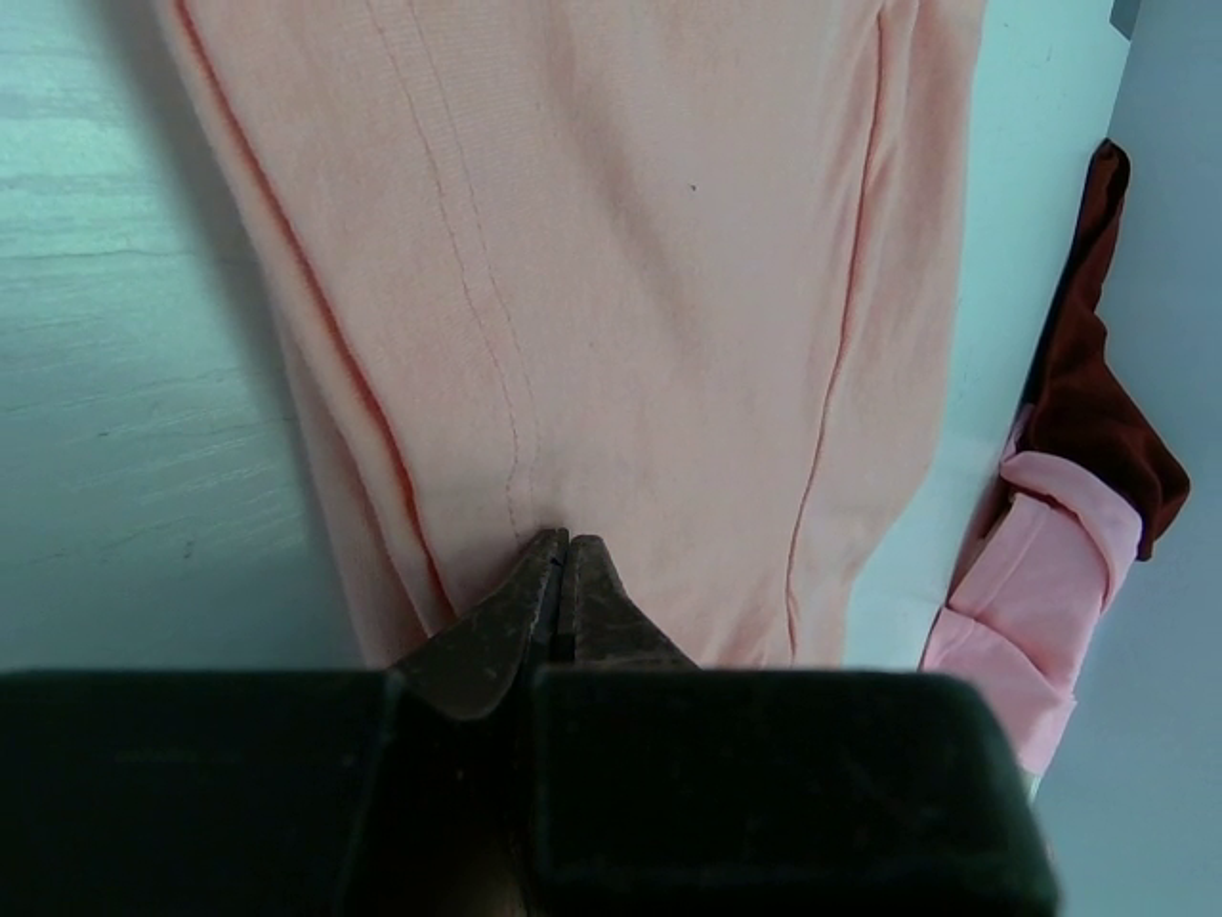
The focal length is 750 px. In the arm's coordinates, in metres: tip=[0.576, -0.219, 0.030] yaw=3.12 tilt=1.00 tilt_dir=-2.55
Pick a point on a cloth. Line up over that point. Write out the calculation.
Cloth: pixel (613, 262)
Spot straight below the gripper: (569, 550)
Offset right in the picture ≈ 0.010 m
Offset up in the picture ≈ 0.055 m
Picture right, in the arm's axes = (cos(yaw), sin(yaw)) = (cos(3.12), sin(3.12)) = (-1.000, 0.022)
Picture up, in the arm's axes = (-sin(yaw), cos(yaw)) = (-0.022, -1.000)
Move = offset right * picture right + offset up * picture up = 0.010 * (-1.000, 0.022) + 0.055 * (-0.022, -1.000) = (-0.011, -0.055) m
New position = tip + move = (0.576, -0.219) + (-0.011, -0.055) = (0.565, -0.274) m
Distance to move = sqrt((-0.011)^2 + (-0.055)^2) = 0.056 m
Already lined up (within 0.02 m)? 0.056 >= 0.02, so no
